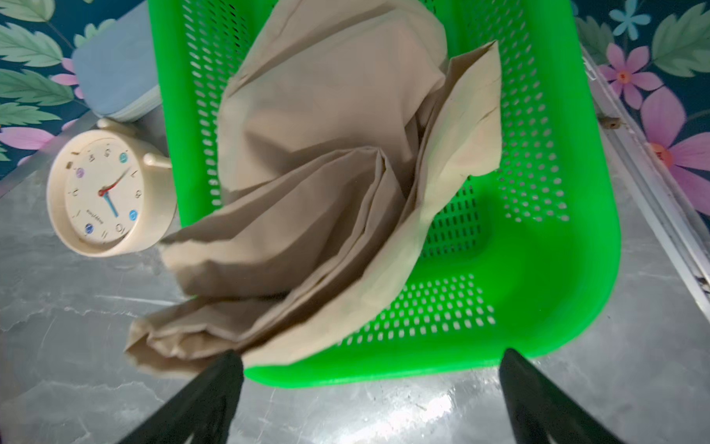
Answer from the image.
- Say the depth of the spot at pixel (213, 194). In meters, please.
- 0.200m.
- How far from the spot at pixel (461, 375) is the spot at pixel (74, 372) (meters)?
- 0.450m.
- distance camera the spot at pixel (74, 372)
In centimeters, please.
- 34.0cm.
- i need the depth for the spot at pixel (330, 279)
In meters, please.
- 0.131m.
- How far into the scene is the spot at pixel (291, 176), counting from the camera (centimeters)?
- 14.1cm.
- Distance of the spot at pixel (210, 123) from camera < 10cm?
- No.
